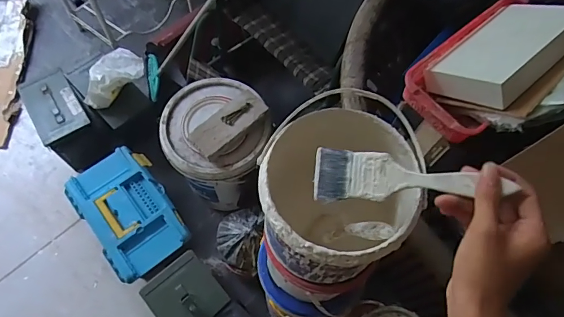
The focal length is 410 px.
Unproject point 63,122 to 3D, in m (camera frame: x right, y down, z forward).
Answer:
(-0.713, -0.117, 1.339)

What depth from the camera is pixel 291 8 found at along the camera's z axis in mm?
1089

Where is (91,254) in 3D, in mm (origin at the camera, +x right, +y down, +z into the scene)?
(-630, 317, 1360)

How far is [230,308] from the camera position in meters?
0.948

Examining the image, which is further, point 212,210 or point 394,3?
point 212,210

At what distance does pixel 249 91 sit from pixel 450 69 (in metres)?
0.682

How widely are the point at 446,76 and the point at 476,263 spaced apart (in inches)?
12.10

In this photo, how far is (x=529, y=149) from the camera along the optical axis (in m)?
0.463

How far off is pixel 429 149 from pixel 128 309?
110.3 cm

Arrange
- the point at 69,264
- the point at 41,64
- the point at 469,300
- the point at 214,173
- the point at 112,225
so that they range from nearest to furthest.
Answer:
the point at 469,300 → the point at 214,173 → the point at 112,225 → the point at 69,264 → the point at 41,64

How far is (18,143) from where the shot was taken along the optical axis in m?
1.538

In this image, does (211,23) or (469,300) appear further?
(211,23)

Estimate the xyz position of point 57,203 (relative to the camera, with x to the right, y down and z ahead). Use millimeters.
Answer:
(-794, 161, 1455)

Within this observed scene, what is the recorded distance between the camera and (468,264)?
33.9 cm

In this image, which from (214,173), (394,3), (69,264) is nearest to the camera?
(394,3)

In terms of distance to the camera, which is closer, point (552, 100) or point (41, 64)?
point (552, 100)

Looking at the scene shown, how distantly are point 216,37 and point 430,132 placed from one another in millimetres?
918

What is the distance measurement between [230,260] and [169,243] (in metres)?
0.218

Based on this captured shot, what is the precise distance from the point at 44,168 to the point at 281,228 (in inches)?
53.59

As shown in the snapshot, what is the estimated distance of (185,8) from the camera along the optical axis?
166.6cm

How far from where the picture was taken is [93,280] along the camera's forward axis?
133.3 centimetres

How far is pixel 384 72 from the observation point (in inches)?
36.34

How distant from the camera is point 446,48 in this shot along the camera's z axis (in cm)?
58.5
